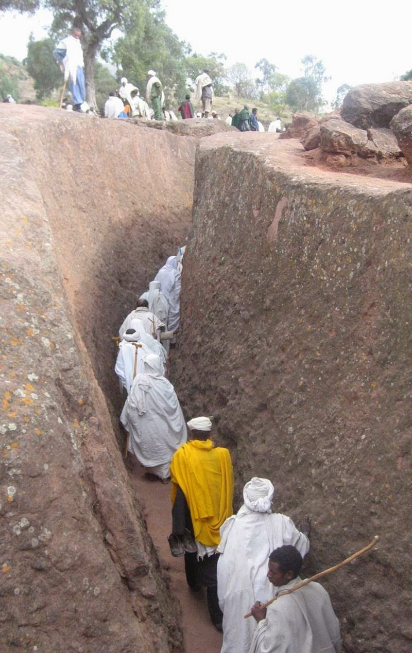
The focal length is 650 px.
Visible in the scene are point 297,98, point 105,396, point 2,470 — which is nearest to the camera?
point 2,470

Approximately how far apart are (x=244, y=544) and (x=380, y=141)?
15.7 ft

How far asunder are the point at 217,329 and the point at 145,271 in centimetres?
370

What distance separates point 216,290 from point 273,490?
336 centimetres

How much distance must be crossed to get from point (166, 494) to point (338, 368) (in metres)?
2.83

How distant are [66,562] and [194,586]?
192 centimetres

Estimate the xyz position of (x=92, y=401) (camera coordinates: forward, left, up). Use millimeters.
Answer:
(4445, 774, -512)

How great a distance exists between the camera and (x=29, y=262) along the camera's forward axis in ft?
15.4

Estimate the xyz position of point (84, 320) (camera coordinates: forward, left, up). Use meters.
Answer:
(7.20, 1.34, 0.07)

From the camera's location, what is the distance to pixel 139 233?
1017cm

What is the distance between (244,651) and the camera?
394cm

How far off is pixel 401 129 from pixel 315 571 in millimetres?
3697

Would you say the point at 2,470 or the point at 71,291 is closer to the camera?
the point at 2,470

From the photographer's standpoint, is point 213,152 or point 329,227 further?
point 213,152

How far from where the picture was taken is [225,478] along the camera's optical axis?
4816 mm

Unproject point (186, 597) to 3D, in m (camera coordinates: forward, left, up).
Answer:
(5.24, 0.16, -2.18)

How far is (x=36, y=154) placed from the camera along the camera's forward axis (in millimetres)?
7543

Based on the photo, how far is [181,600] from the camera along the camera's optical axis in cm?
519

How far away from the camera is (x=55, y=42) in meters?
27.5

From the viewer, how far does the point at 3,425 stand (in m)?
3.62

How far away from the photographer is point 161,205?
11.2 meters

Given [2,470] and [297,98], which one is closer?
[2,470]

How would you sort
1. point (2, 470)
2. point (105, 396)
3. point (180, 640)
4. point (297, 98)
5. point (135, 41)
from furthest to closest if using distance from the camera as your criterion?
point (297, 98) > point (135, 41) > point (105, 396) > point (180, 640) > point (2, 470)
